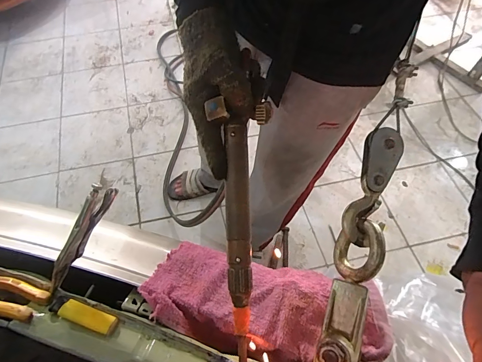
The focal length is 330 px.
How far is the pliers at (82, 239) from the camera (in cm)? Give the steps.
Opposite edges: (111, 187), (50, 311)
Real span across the view ≈ 17.1 cm
Span in the image = √((111 - 50)² + (311 - 187)²) = 138 px
Distance from the camera = focal length × real span / span in the image = 330 × 17.1 / 138 = 40.9 cm
